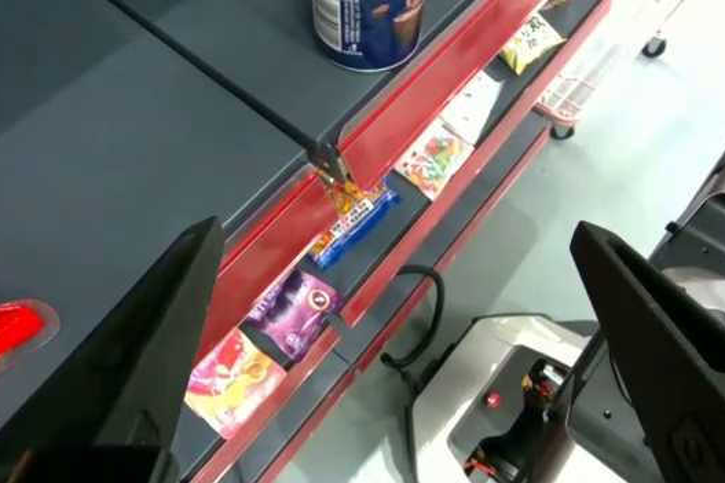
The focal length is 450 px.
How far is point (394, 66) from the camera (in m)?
0.268
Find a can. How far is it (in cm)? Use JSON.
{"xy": [365, 28], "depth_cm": 24.6}
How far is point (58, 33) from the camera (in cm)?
27.2
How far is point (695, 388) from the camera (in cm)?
8.0
